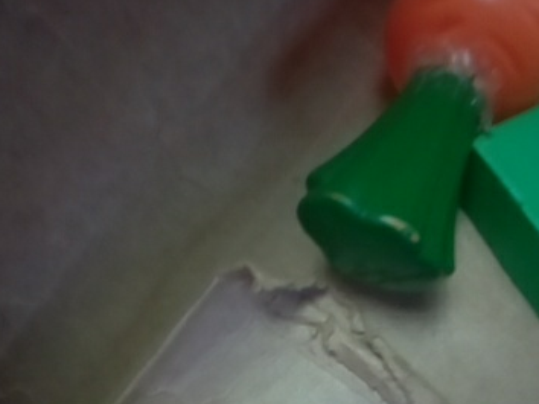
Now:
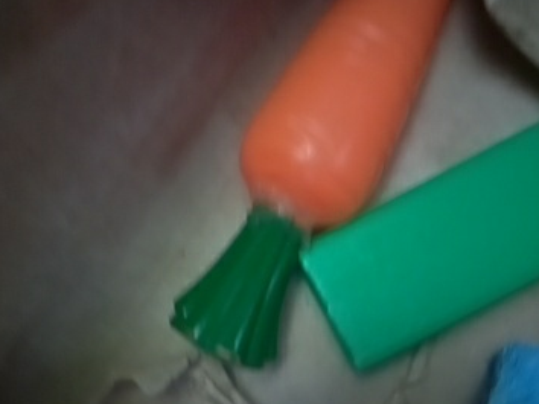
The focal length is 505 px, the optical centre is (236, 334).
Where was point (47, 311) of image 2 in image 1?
[121, 233]
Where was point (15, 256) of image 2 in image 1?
[91, 140]
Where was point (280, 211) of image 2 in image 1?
[455, 68]
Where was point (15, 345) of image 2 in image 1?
[74, 271]
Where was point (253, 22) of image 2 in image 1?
out of view
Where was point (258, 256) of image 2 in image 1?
[425, 122]
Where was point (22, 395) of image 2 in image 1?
[72, 346]
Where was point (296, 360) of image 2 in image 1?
[459, 310]
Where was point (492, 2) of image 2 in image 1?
out of view
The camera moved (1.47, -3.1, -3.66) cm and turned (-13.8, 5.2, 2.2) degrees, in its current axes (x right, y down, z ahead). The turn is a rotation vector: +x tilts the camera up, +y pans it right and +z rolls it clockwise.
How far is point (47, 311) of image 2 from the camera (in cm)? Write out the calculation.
In image 1: (121, 233)
Lens distortion: small
Corrected for the turn = (121, 233) rotated by (13.8, -5.2, -2.2) degrees = (53, 99)
Shift in y = 99 - 311 = -212 px
Pixels from centre = 99 - 334 = -235 px
Depth = (focal length · move down - pixels from centre · move ahead) / shift = (505 · (-3.1) - (-235) · (-3.66)) / (-212) = (-1565.5 - 860.1) / (-212) = -2425.6 / (-212) = 11.4 cm
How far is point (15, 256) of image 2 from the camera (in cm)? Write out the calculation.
In image 1: (91, 140)
Lens distortion: small
Corrected for the turn = (91, 140) rotated by (13.8, -5.2, -2.2) degrees = (4, -19)
Shift in y = -19 - 256 = -275 px
Pixels from centre = -19 - 334 = -353 px
Depth = (focal length · move down - pixels from centre · move ahead) / shift = (505 · (-3.1) - (-353) · (-3.66)) / (-275) = (-1565.5 - 1291.98) / (-275) = -2857.48 / (-275) = 10.4 cm
